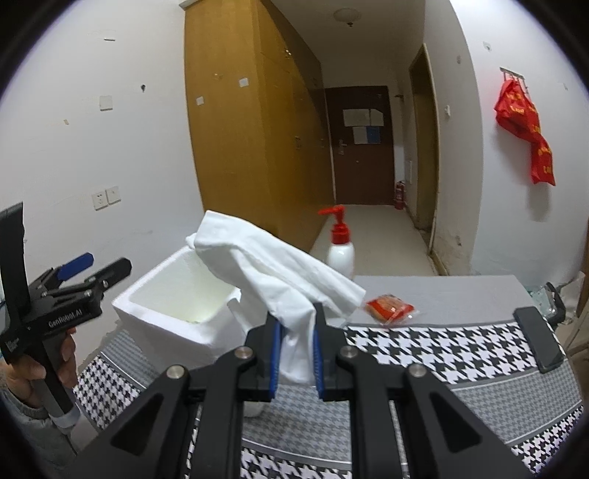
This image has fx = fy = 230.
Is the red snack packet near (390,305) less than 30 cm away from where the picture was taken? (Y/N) N
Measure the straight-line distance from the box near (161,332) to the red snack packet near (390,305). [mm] 346 mm
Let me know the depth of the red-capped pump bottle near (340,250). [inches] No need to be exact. About 12 in from the camera.
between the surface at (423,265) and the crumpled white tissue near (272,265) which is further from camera The surface at (423,265).
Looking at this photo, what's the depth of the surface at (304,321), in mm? The surface at (304,321) sits about 108 mm away.
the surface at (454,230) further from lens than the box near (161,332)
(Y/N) Y
